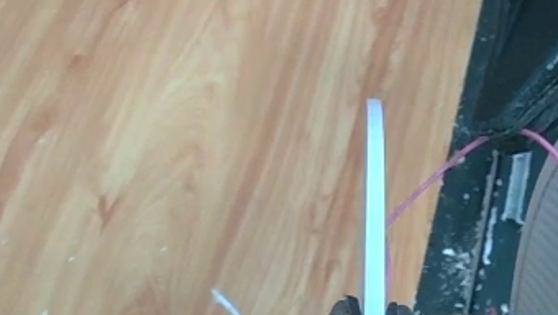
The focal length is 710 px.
Q: Determine whether the surface at (171,87) is positioned at a distance of less than 30 cm from the camera. Answer yes or no.
A: no
Q: Determine whether the surface at (489,237) is positioned at a distance of less than 100 cm from the camera. Answer yes or no.
A: yes
Q: Determine whether the surface at (74,223) is positioned at a distance of less than 20 cm from the camera. Answer yes or no.
A: no
Q: Determine whether the surface at (176,222) is positioned at a distance of less than 100 cm from the camera. Answer yes or no.
A: yes
